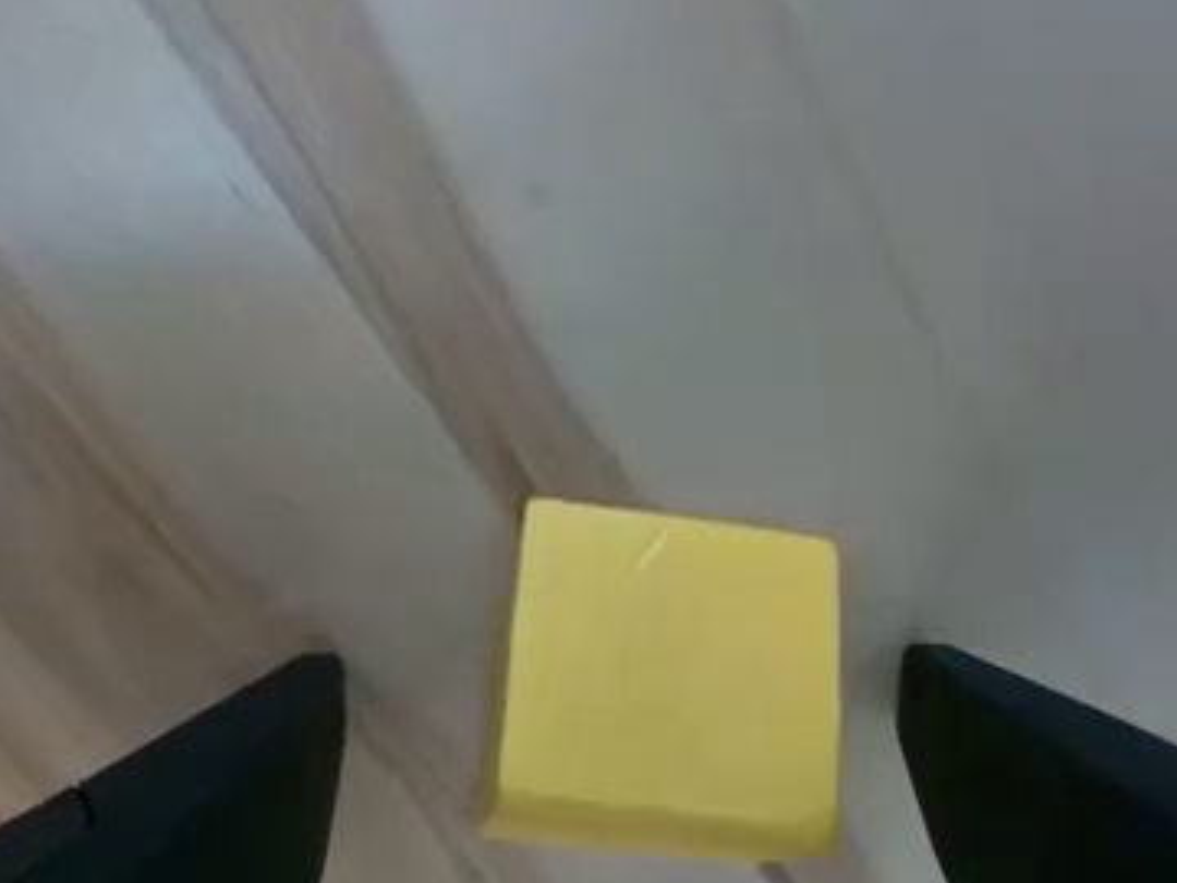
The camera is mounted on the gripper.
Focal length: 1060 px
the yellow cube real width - 33 millimetres
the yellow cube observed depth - 103 millimetres
